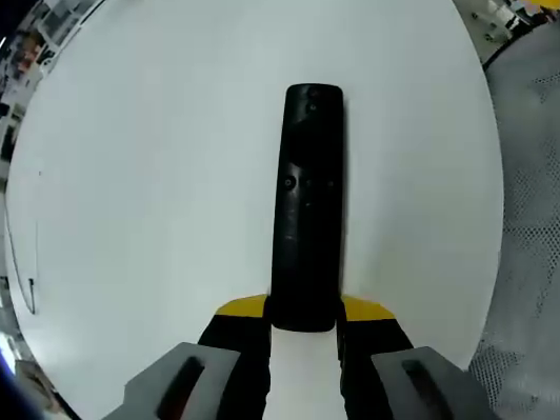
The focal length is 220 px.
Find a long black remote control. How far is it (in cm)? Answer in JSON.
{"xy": [303, 304], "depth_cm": 10.3}
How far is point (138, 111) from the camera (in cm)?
15.9
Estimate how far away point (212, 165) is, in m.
0.14
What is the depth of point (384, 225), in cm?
13.3
